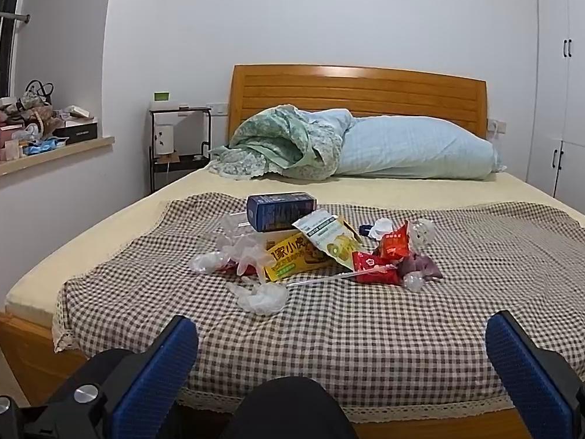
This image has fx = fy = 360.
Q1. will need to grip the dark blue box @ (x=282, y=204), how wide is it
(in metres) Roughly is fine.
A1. Around 0.07 metres, I'd say.

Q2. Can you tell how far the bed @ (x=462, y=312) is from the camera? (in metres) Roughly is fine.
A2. 0.57 metres, roughly.

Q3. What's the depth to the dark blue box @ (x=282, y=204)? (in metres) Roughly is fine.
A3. The depth is 0.68 metres.

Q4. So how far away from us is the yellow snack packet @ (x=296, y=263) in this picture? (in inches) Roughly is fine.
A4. Its depth is about 26 inches.

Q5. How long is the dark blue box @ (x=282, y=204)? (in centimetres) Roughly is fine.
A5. Somewhere around 14 centimetres.

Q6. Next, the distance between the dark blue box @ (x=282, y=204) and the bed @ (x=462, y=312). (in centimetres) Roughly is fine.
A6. Roughly 39 centimetres in a straight line.

